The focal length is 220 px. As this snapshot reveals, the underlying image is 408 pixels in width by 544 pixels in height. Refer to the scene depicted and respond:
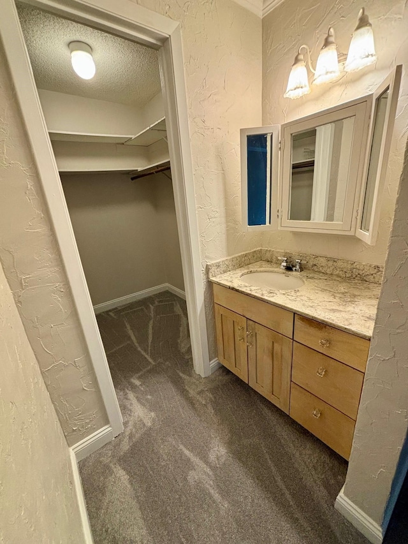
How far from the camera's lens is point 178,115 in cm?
120

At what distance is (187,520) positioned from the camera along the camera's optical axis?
3.19 feet

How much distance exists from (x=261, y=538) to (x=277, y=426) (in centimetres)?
50

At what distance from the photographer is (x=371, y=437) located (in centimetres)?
77

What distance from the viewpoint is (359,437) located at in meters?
0.80

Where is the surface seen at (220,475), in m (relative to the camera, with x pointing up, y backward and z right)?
(-1.02, -1.12, 0.08)

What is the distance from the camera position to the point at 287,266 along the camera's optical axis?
157 centimetres

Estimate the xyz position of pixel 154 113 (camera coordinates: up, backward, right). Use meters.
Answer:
(1.57, -2.21, -0.49)

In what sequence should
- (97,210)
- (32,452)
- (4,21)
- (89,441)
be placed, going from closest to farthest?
1. (32,452)
2. (4,21)
3. (89,441)
4. (97,210)

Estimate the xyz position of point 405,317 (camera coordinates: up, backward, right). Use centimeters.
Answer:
(-13, -61, 55)

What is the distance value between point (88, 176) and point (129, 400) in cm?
234

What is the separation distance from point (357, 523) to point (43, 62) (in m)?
3.06

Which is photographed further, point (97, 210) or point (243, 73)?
point (97, 210)

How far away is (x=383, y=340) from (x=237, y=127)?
1438 mm

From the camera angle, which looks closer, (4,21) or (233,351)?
(4,21)

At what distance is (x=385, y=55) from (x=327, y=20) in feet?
1.29

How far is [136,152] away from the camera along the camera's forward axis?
2.51 metres

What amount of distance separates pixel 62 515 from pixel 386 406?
105cm

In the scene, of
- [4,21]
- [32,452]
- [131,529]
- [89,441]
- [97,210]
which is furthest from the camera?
[97,210]

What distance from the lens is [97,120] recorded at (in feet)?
7.11

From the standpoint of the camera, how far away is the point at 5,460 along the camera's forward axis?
1.37 ft

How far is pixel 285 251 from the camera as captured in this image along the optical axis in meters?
1.68
